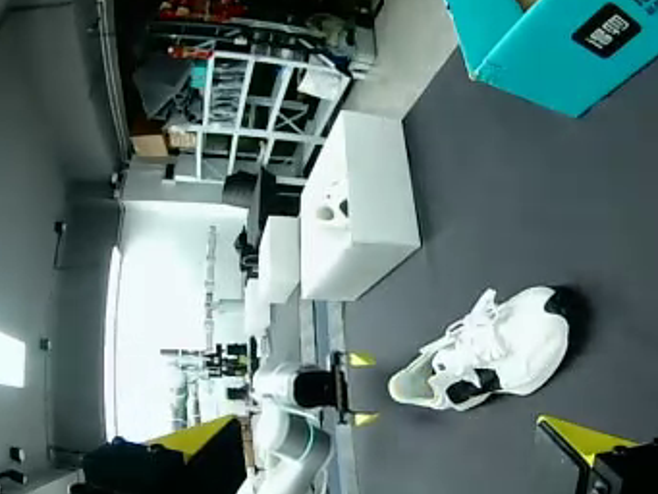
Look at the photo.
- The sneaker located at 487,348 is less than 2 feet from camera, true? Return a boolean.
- True
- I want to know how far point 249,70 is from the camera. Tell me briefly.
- Roughly 11.1 feet from the viewpoint.
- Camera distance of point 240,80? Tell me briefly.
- It's roughly 11.6 feet from the lens.
